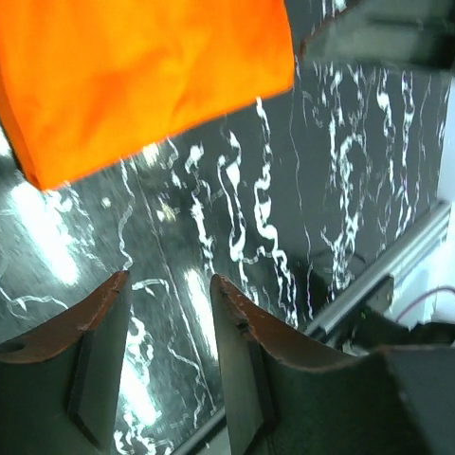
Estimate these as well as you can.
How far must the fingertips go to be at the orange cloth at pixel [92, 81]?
approx. 4.8 inches
